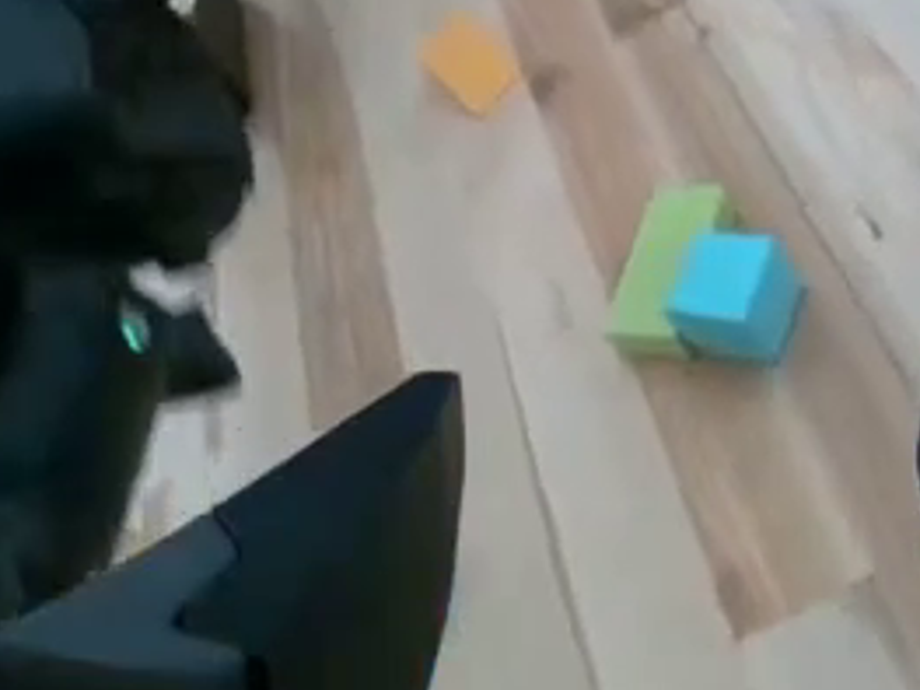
### Could you tell me the width of the cyan cube at (736, 295)?
Approximately 39mm

### How far from the camera would you say the cyan cube at (736, 295) is?
Approximately 350mm

### Please estimate how far the green block at (690, 208) lies from the cyan cube at (736, 295).
Approximately 57mm

